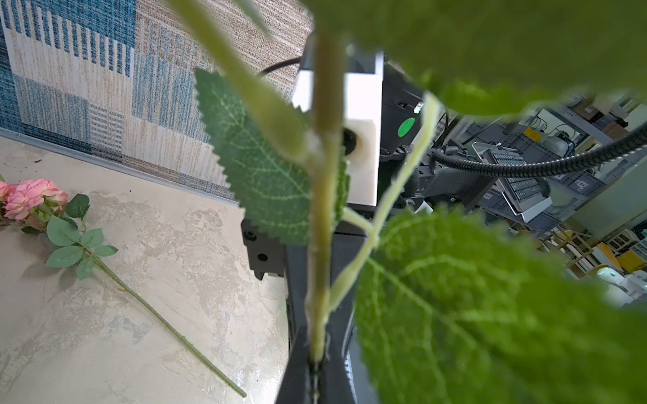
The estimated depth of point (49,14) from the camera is 0.437m.
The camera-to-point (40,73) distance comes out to 0.496m.
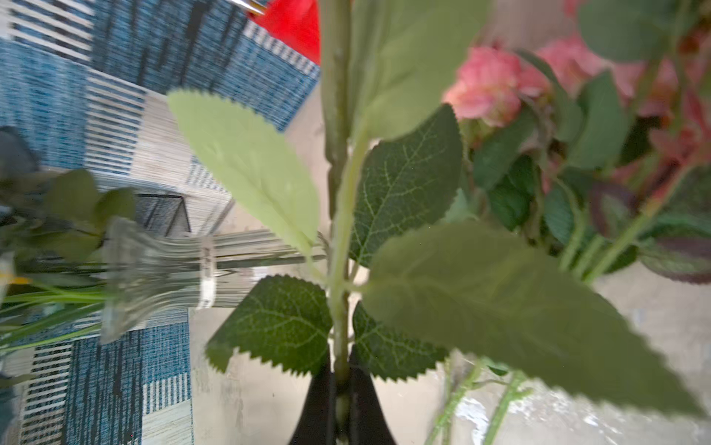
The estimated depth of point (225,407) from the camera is 0.538m.
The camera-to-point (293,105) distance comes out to 0.449m.
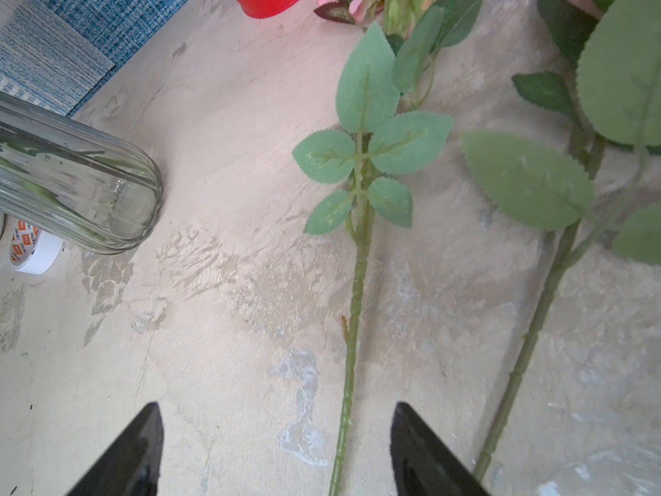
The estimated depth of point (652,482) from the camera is 0.135m.
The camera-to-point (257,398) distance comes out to 0.201m.
